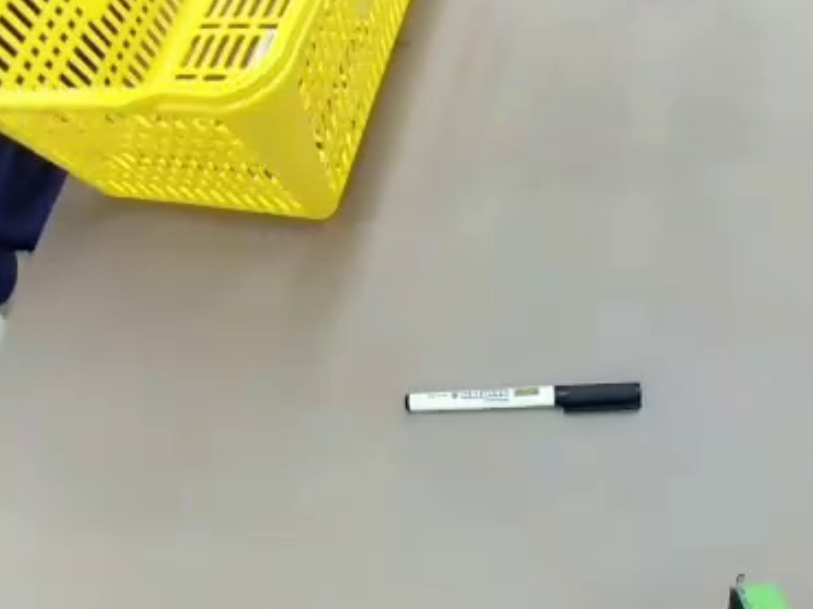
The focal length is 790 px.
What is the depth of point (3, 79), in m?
0.43
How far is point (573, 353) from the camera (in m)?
0.47
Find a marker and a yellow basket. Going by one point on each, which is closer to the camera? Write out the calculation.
Marker: pixel (570, 395), depth: about 45.1 cm
Yellow basket: pixel (180, 23), depth: about 58.1 cm
Comparison: 45.1 < 58.1
Closer: marker
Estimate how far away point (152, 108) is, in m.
0.34
